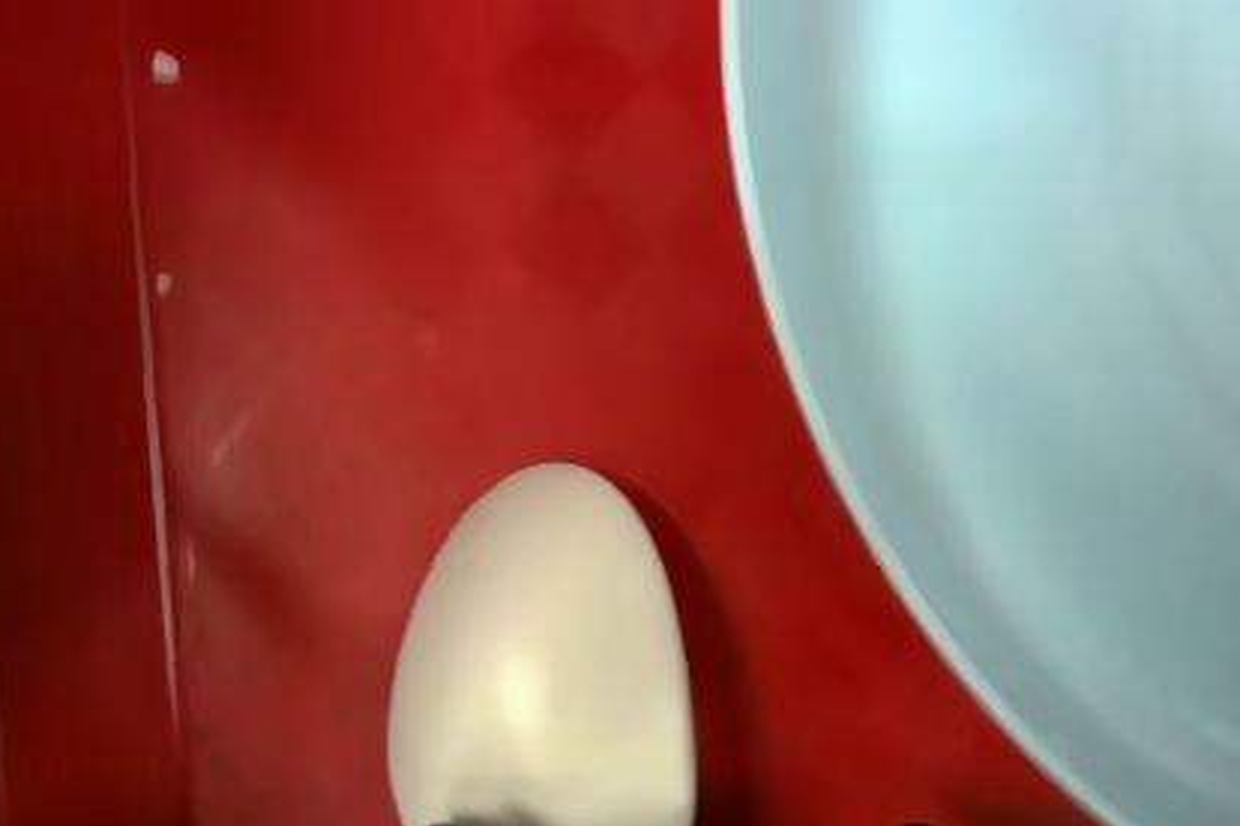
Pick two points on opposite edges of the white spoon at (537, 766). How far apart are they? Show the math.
True size ~ 3.3 cm
Endpoints: (390, 766), (696, 766)
Apparent size = 696 - 390 = 306 px
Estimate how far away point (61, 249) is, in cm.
9.8
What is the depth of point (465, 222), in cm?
10.5
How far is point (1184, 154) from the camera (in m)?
0.104
